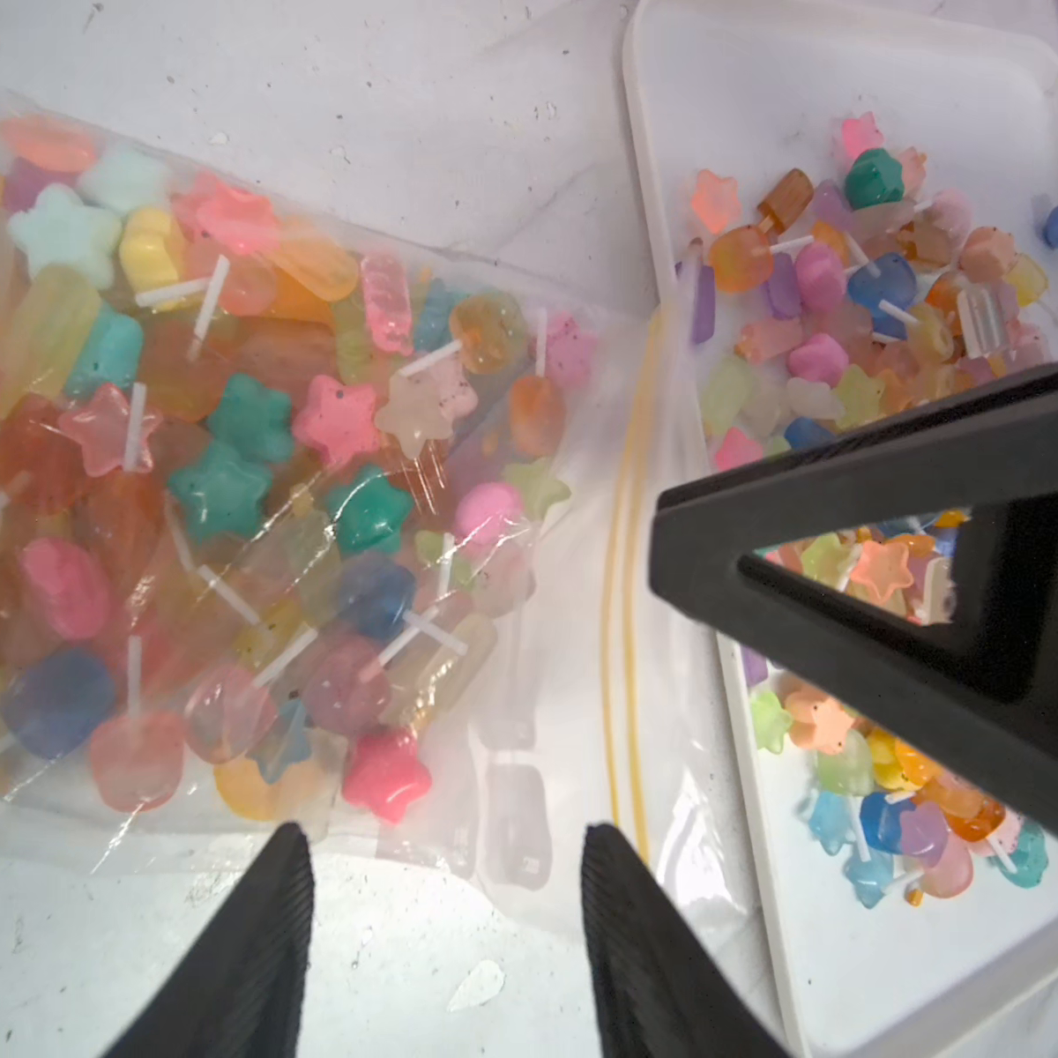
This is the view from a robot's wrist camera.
<question>width of the candies? Round it. Tell me briefly.</question>
<answer>About 2 centimetres across.</answer>
<question>Between the tray and the candies, which is further from where the shot was taken? Tell me briefly.</question>
<answer>It's the tray.</answer>
